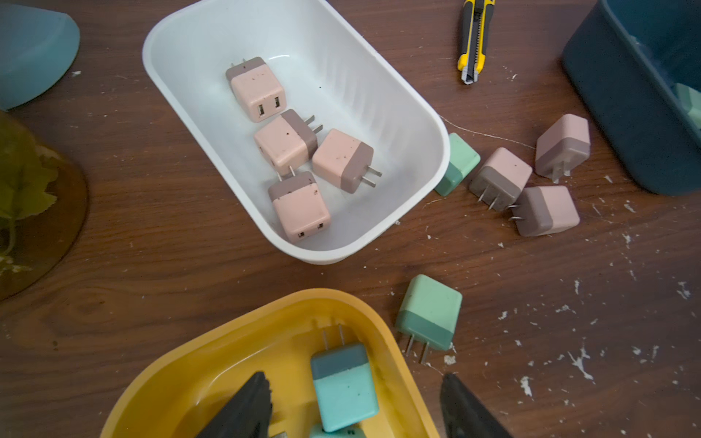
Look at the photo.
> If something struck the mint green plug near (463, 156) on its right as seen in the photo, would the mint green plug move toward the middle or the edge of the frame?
the middle
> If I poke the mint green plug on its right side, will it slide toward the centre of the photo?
yes
